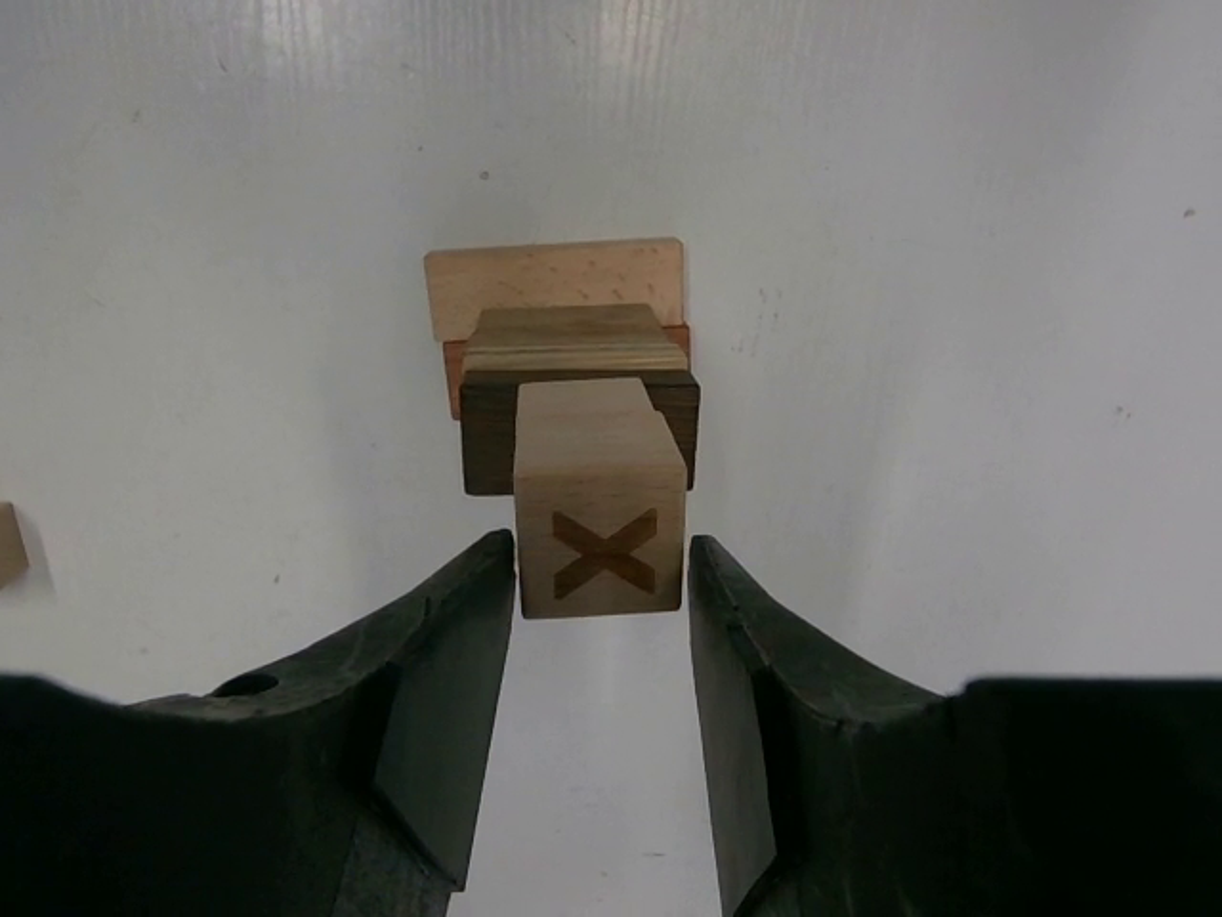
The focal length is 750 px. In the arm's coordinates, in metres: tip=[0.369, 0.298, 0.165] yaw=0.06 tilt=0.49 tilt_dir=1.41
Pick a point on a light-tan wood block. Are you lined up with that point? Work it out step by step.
Light-tan wood block: pixel (600, 472)
Going straight down, the gripper lands at: (599, 547)
Error right in the image ≈ -0.001 m
Error up in the image ≈ 0.022 m
Image right, in the arm's axes = (cos(yaw), sin(yaw)) = (cos(0.06), sin(0.06)) = (0.998, 0.060)
Image up, in the arm's axes = (-sin(yaw), cos(yaw)) = (-0.060, 0.998)
Move = error right × image right + error up × image up = -0.001 × (0.998, 0.060) + 0.022 × (-0.060, 0.998) = (-0.002, 0.022) m
Target = tip + move = (0.369, 0.298) + (-0.002, 0.022) = (0.367, 0.320) m
Distance to move = √((-0.002)² + 0.022²) = 0.022 m
Lined up (within 0.02 m)? 0.022 ≥ 0.02, so no
